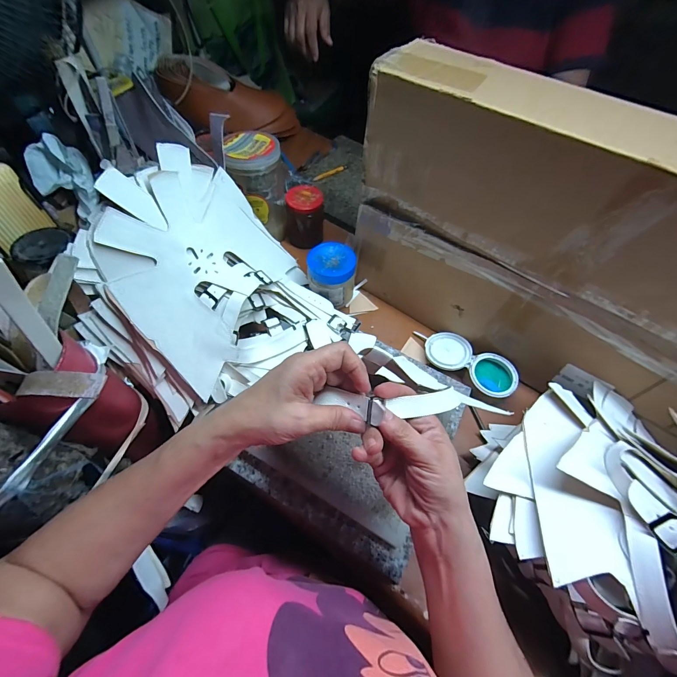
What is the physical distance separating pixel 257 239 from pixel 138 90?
26.4 centimetres

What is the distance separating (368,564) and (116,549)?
0.243 m

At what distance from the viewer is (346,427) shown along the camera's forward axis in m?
0.260

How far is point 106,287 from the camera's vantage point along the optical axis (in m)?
0.376

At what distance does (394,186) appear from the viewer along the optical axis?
1.383 feet

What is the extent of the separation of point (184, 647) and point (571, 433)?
0.400 meters

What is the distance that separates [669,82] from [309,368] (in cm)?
212.6

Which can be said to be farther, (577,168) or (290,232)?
(290,232)

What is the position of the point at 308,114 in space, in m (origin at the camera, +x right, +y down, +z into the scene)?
(-0.144, -1.095, 1.592)

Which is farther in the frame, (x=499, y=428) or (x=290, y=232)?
(x=290, y=232)

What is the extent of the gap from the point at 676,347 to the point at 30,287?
655mm

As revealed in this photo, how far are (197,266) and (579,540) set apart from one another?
49.4cm

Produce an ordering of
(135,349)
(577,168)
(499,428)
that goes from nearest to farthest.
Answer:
(577,168), (135,349), (499,428)

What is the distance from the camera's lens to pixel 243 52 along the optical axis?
1020 millimetres

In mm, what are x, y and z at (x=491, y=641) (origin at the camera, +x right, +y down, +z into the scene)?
(115, 227, 244)

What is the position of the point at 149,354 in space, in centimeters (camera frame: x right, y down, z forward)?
(-23.8, 2.1, 41.0)

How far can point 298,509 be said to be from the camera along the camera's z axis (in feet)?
1.237

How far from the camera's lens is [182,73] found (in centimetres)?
67.3

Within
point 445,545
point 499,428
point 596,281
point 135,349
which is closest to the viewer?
point 445,545

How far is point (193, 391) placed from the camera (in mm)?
409

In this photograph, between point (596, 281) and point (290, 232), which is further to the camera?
point (290, 232)

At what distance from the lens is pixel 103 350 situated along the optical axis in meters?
0.341

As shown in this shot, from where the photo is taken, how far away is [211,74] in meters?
0.760
